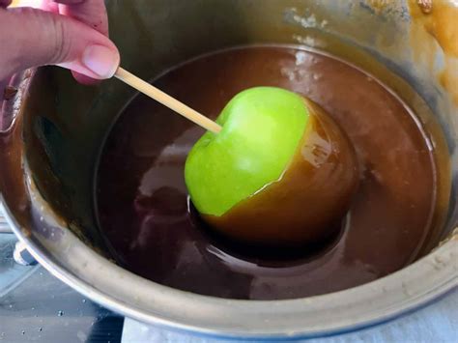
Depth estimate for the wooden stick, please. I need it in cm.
39.4 cm.
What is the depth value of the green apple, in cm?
39.2 cm.
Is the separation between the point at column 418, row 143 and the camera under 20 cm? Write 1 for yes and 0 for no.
0
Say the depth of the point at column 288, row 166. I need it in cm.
38.8 cm.
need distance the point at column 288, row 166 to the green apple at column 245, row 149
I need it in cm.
2.2 cm.
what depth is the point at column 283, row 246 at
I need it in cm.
41.3 cm.
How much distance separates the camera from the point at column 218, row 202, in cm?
40.3 cm.
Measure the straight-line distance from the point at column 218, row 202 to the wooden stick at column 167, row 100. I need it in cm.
5.5 cm.
